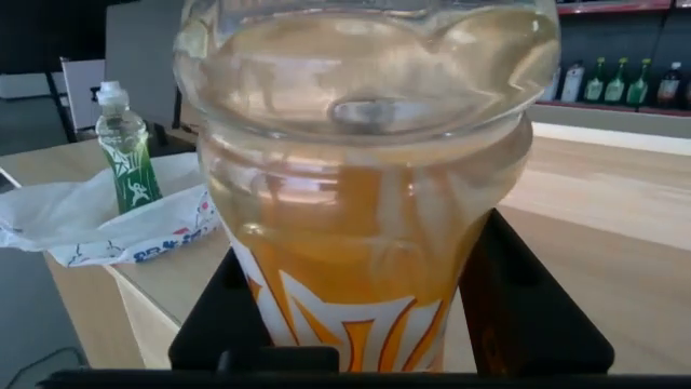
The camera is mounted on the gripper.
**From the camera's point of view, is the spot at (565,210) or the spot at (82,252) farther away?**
the spot at (565,210)

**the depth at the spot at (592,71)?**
1.593 m

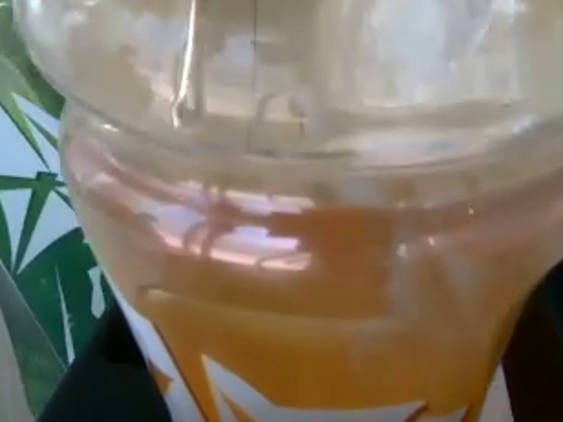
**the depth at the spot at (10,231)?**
0.120 m

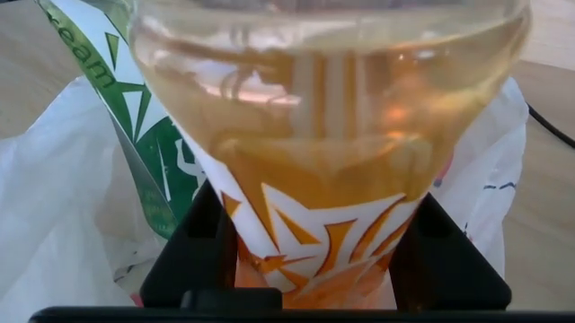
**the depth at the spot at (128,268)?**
0.163 m

